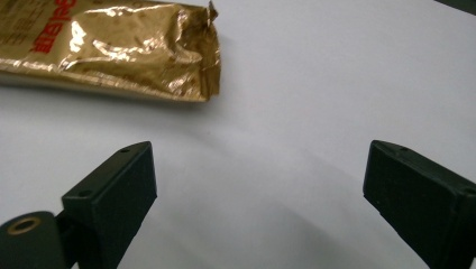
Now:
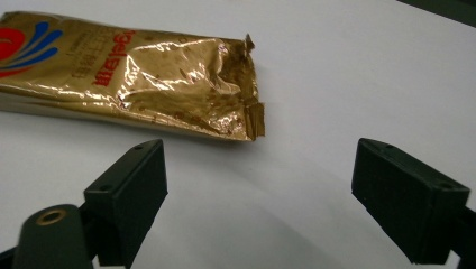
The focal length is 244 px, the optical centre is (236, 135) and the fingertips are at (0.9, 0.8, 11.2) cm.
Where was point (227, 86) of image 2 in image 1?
[187, 55]
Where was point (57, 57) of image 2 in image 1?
out of view
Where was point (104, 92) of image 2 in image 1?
[45, 60]
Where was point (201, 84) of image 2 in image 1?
[159, 53]
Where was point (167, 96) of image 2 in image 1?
[120, 66]
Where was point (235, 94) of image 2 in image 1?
[195, 63]
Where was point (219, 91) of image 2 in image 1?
[179, 60]
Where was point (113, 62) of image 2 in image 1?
[55, 27]
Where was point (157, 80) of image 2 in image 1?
[108, 48]
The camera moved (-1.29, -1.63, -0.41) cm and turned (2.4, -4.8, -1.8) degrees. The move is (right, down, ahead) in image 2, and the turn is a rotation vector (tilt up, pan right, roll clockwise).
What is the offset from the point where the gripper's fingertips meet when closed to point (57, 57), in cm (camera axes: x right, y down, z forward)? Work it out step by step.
Same point in image 1: out of view, so can't triangulate
Depth by eye ≈ 15.3 cm
Right of the camera = (x - centre x) * depth / focal length = (57 - 236) * 15.3 / 244 = -11.2 cm
Down from the camera = (y - centre y) * depth / focal length = (57 - 135) * 15.3 / 244 = -4.9 cm
Offset = (right, down, depth) - fingertips = (-11.2, -4.9, 15.3) - (0.9, 0.8, 11.2) = (-12.1, -5.7, 4.1) cm
Between the fingers? no
